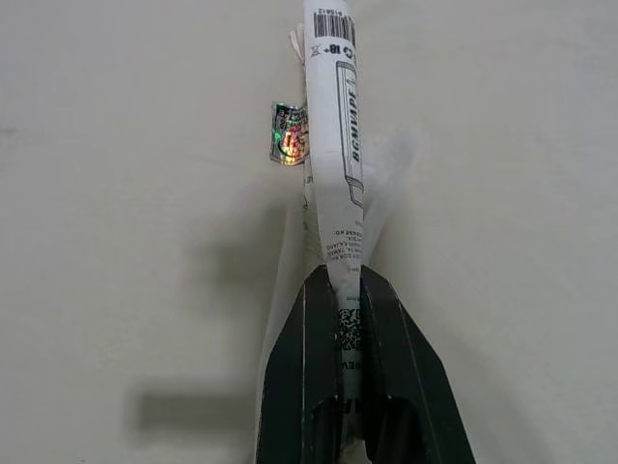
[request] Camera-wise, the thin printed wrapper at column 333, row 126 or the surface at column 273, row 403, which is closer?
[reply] The surface at column 273, row 403
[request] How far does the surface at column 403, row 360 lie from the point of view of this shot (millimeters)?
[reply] Approximately 68 millimeters
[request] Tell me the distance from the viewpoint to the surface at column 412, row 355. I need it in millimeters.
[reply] Approximately 69 millimeters
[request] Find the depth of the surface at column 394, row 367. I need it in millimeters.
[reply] Approximately 67 millimeters
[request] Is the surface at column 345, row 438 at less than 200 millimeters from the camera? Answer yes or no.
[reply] Yes
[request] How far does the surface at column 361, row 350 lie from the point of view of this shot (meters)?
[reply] Approximately 0.078 meters
